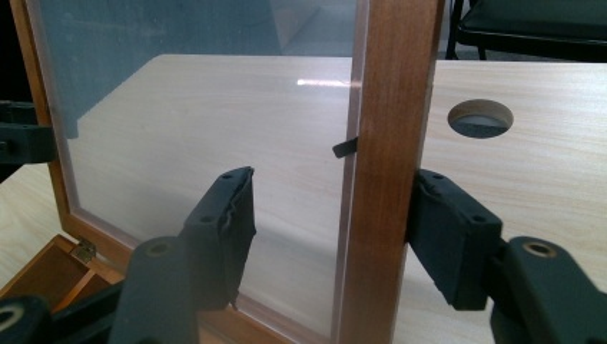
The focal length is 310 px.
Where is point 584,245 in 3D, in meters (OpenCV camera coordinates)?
(0.166, 0.044, 0.182)

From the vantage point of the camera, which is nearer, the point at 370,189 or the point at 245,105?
the point at 370,189

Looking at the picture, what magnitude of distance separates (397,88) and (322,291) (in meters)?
0.066

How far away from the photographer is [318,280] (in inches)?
3.91

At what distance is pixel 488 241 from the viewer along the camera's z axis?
69 millimetres

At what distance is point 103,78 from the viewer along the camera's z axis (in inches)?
6.54

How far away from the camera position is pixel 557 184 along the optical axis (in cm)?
21.1

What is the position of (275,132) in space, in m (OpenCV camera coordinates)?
(-0.009, -0.012, 0.097)

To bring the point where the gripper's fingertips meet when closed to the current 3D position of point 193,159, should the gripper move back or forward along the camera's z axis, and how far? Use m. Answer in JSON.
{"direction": "forward", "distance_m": 0.026}

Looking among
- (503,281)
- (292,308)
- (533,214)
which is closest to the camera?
(503,281)

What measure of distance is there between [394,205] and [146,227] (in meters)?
0.152

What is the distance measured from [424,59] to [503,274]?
5.0cm

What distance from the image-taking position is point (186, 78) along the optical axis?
0.124m

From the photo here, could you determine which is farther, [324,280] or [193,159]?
[193,159]

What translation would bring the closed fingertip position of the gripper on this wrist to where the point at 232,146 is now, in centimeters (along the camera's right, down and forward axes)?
(-3.5, -1.6, 0.2)

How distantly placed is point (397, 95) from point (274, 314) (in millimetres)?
95

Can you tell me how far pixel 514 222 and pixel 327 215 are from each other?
0.172 m

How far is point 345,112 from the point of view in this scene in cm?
8.4

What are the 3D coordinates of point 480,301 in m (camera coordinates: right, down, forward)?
(0.042, 0.031, 0.073)

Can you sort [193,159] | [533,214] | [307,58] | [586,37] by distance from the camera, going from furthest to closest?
[586,37] > [533,214] > [193,159] > [307,58]

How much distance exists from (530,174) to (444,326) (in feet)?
0.416

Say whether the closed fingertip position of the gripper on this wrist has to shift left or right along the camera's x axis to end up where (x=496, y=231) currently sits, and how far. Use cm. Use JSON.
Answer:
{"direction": "right", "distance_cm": 3.4}

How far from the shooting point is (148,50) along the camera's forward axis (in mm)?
138

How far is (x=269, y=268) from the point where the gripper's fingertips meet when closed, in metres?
0.037

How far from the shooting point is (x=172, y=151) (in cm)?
15.0

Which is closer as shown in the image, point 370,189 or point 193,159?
point 370,189

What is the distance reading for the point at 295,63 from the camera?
90 mm
